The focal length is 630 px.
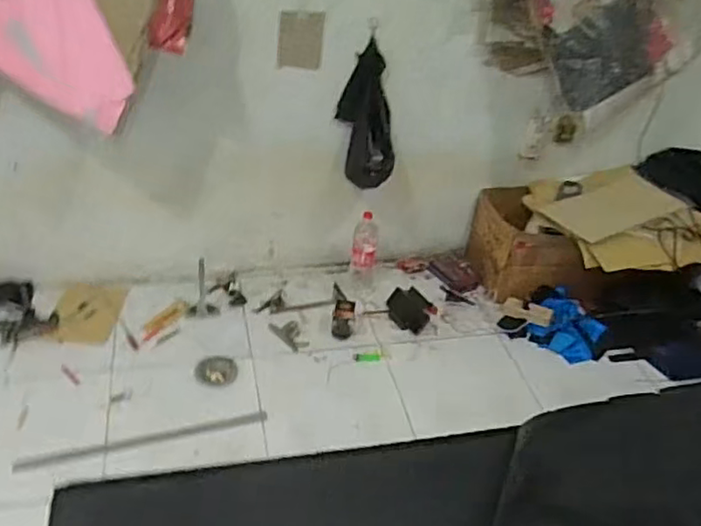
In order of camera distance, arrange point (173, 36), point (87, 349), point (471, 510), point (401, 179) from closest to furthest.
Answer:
point (471, 510) → point (173, 36) → point (87, 349) → point (401, 179)

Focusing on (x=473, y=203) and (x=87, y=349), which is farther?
(x=473, y=203)

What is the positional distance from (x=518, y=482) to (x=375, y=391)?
0.50 m

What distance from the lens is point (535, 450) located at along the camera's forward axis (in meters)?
1.54

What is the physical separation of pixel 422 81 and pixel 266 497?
1.20m

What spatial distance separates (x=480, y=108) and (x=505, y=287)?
573 millimetres

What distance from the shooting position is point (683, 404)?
1.79 m

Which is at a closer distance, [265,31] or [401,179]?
[265,31]

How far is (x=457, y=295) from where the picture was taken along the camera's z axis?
6.967ft

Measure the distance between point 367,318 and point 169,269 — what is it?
65.1cm

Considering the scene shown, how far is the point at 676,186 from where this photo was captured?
2232mm

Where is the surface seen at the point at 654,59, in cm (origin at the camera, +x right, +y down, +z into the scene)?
(79.8, -53.4, 168.9)

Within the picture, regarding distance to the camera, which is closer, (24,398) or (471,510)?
(471,510)

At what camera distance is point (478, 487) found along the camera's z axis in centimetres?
145.0

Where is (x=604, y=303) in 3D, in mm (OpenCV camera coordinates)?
(842, 135, 2127)

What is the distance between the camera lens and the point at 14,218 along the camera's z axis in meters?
1.87

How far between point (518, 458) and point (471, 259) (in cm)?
84.3

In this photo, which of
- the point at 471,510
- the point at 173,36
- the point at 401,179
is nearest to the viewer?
the point at 471,510

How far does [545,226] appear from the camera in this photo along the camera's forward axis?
217.9 centimetres

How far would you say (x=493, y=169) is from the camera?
209.2 centimetres

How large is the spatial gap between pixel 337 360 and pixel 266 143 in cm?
67.7

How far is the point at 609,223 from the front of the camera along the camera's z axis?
2154 millimetres

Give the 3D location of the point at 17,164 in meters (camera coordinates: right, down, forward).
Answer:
(-0.938, -0.276, 1.752)
